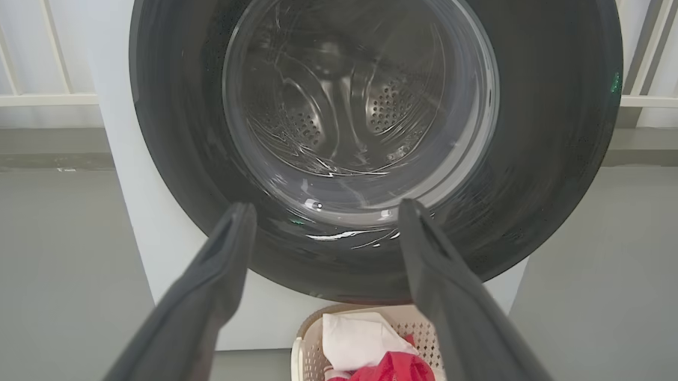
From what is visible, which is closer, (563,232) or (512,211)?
(512,211)

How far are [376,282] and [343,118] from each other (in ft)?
0.760

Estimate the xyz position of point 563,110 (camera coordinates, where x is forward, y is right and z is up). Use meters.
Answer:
(0.383, 0.235, 0.084)

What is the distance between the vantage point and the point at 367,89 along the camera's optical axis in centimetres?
48.5

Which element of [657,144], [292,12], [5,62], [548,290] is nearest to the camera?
[292,12]

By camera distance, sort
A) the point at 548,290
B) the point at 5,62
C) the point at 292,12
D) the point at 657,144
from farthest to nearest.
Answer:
the point at 657,144 → the point at 5,62 → the point at 548,290 → the point at 292,12

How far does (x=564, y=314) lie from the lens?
80.6 centimetres

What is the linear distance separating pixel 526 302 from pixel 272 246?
0.629 metres

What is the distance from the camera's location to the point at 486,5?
387 millimetres

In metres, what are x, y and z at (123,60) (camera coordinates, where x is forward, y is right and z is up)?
(0.413, -0.254, 0.153)

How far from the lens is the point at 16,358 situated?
0.658 m

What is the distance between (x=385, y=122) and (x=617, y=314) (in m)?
0.723

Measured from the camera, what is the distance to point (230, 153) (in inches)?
18.68

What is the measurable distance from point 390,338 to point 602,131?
400mm

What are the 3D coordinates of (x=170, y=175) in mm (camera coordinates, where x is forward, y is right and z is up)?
(455, -213, 18)

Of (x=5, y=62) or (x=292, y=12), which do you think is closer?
(x=292, y=12)

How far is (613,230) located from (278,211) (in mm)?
1093

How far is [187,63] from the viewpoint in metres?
0.407

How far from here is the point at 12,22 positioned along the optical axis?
117.1 centimetres

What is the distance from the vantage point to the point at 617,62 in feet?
1.110

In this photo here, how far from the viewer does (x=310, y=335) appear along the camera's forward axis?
568mm

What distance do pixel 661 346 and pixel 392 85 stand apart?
2.548 feet
